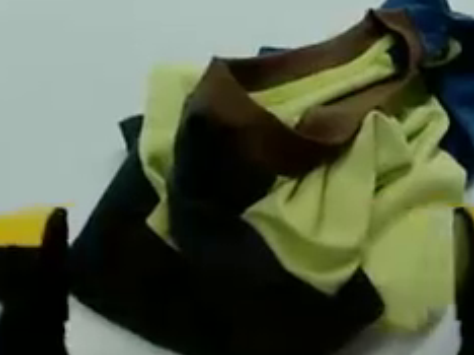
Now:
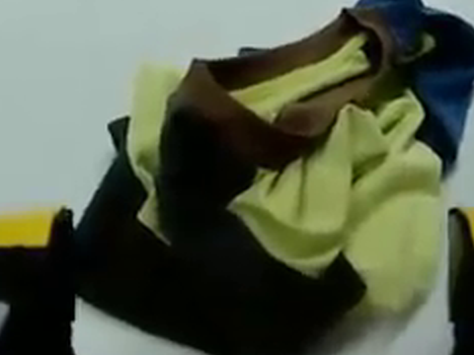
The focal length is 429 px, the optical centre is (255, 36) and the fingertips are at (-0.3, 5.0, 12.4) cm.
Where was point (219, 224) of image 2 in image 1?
[233, 233]
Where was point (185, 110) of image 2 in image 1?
[202, 112]
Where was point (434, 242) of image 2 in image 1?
[446, 249]
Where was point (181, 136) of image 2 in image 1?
[196, 139]
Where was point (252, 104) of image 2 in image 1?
[273, 107]
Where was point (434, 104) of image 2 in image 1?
[459, 112]
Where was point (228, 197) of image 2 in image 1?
[243, 206]
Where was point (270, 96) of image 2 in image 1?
[292, 99]
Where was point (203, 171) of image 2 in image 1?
[218, 177]
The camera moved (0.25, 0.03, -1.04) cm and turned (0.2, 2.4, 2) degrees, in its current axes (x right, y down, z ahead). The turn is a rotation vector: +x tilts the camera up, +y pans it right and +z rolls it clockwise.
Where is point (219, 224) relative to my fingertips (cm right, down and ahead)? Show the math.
Match in image 1: (233, 233)
Lens distortion: too large to triangulate
Depth ≈ 15.8 cm
Right of the camera ≈ -1.4 cm
Down from the camera ≈ 7.4 cm
Offset = (right, down, depth) − fingertips = (-1.4, 7.4, 15.8) − (-0.3, 5.0, 12.4) = (-1.1, 2.4, 3.4) cm
Between the fingers? no
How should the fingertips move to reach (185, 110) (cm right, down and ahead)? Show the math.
Match in image 1: (202, 112)
Lens distortion: small
Without the rotation = (202, 112) rotated by (-0.2, -2.4, -2) degrees = (186, 116)
Disparity in y = 116 − 110 = 6 px, too small to triangulate
Depth ≈ 17.4 cm
Right of the camera = (x − centre x) × depth / focal length = (185 − 255) × 17.4 / 429 = -2.8 cm
Down from the camera = (y − centre y) × depth / focal length = (110 − 36) × 17.4 / 429 = 3.0 cm
Offset = (right, down, depth) − fingertips = (-2.8, 3.0, 17.4) − (-0.3, 5.0, 12.4) = (-2.5, -2.0, 5.0) cm
Between the fingers? no
